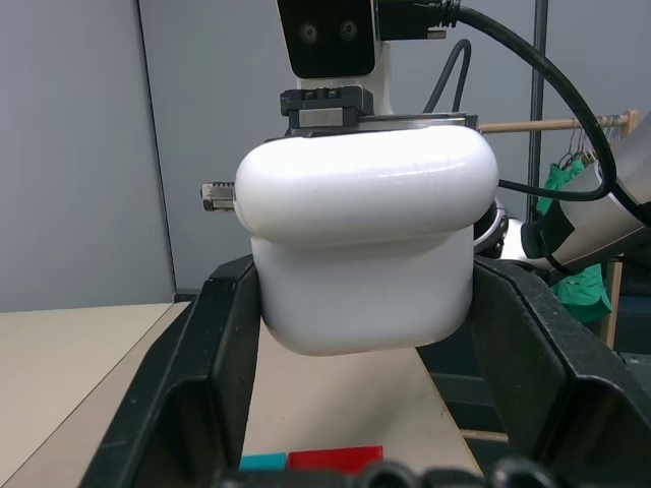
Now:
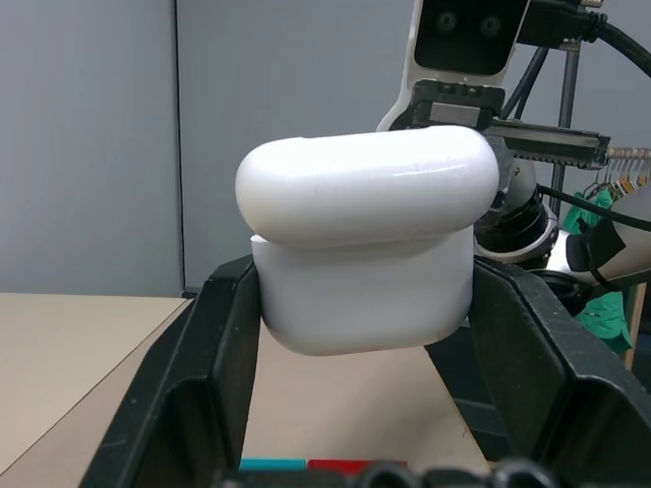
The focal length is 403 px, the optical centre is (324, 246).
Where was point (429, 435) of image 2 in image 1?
[408, 417]
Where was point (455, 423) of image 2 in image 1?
[433, 403]
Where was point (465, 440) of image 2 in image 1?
[442, 419]
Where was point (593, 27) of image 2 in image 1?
moved
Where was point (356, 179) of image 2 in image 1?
moved
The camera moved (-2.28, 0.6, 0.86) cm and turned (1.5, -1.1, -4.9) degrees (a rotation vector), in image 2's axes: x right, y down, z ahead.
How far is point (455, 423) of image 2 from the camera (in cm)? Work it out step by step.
Same point in image 1: (433, 403)
Lens distortion: small
Without the rotation = (433, 403) rotated by (-1.5, 1.1, 4.9) degrees = (428, 425)
Disparity in x = 428 - 455 = -27 px
Pixels from centre = 428 - 324 = 104 px
Depth = (focal length * move right - pixels from centre * move ahead) / disparity = (403 * (-2.28) - 104 * 0.86) / (-27) = (-918.84 - 89.44) / (-27) = -1008.28 / (-27) = 37.3 cm
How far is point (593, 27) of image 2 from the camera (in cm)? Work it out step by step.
Same point in image 1: it moved, so can't triangulate
Estimated depth: about 16.3 cm
